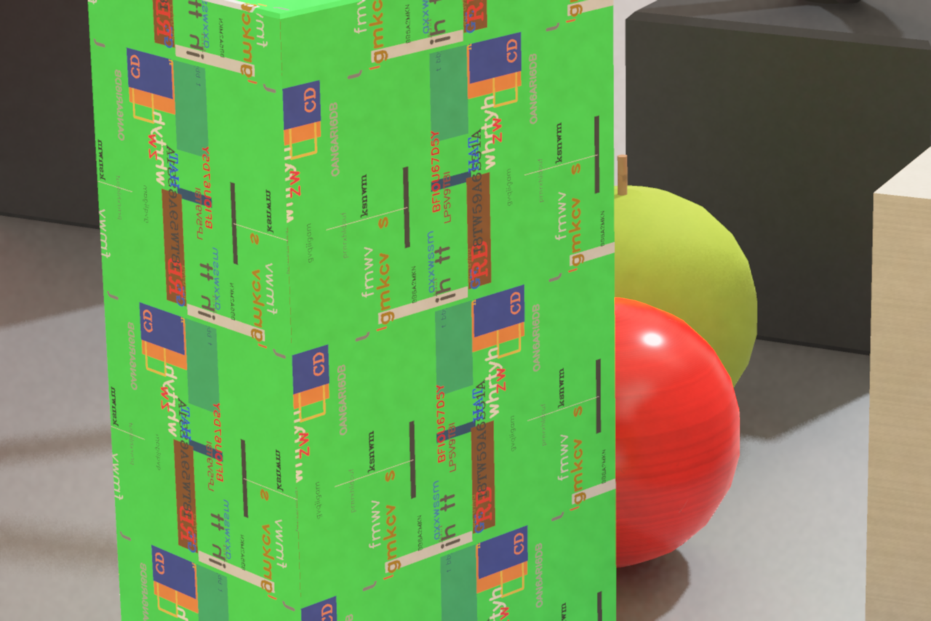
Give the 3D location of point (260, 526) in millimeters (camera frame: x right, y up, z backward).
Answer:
(-41, -43, -680)

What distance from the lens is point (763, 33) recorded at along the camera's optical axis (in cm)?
92.9

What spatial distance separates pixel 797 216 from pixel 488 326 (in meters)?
0.26

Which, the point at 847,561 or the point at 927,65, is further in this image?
the point at 927,65

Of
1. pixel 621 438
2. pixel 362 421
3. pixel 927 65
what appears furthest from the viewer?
pixel 927 65

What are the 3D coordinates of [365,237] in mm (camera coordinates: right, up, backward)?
(-20, 14, -667)

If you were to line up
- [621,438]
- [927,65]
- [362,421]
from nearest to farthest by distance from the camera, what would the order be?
1. [362,421]
2. [621,438]
3. [927,65]

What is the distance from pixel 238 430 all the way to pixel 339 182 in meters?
0.06

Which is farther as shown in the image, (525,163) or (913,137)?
(913,137)

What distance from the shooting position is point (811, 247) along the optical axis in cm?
94.1

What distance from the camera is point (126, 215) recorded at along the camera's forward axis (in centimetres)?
69.0

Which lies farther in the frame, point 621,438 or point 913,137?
point 913,137

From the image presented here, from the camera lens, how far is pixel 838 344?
94.5 cm

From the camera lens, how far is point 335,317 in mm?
666

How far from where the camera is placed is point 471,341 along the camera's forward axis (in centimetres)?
69.3

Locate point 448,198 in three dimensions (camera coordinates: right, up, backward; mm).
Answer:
(-3, 22, -680)

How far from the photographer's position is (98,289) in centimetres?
101.4

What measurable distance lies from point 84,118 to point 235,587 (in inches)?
15.50

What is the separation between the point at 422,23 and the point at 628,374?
136mm

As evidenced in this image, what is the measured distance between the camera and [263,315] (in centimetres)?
66.4

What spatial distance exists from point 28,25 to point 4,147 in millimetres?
43

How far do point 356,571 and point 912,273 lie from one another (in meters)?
0.13

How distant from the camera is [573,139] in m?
0.70
